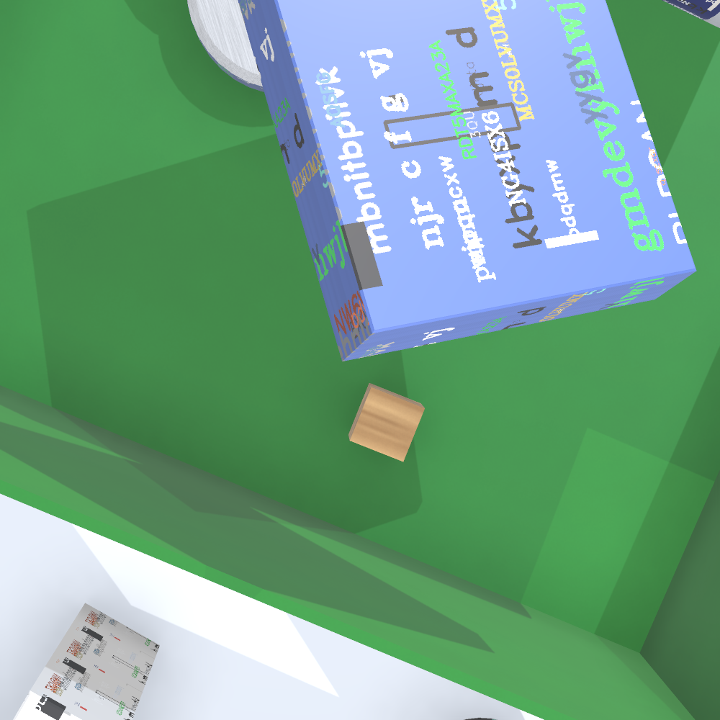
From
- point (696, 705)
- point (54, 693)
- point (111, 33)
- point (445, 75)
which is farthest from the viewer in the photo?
point (111, 33)

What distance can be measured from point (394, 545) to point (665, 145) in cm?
22.1

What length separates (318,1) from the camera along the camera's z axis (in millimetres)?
599

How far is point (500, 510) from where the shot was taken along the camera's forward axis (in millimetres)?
823

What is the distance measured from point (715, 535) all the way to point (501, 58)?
10.74 inches

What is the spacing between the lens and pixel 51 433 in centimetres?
73.8

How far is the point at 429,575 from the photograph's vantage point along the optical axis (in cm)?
79.1

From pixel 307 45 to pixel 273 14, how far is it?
17mm

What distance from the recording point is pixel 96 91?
0.806 m

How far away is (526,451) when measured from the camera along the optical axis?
82.2 centimetres

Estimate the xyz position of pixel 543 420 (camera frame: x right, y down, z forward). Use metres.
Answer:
(0.084, 0.028, 0.821)

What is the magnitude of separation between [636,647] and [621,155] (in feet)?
0.967

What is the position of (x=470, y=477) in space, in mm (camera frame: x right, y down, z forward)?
(51, 54, 822)

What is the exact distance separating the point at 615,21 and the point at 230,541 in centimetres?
31.1

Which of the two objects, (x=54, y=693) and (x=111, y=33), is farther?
(x=111, y=33)

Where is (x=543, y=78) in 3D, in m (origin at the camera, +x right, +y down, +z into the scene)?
(0.064, -0.098, 0.619)

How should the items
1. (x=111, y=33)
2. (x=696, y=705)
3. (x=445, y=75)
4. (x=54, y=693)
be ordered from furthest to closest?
(x=111, y=33), (x=696, y=705), (x=54, y=693), (x=445, y=75)

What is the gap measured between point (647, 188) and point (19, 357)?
325mm

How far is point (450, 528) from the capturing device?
0.823 m

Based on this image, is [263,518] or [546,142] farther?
[263,518]

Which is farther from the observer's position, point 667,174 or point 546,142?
point 667,174

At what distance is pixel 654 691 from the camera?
2.420 ft

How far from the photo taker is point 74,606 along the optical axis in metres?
0.823
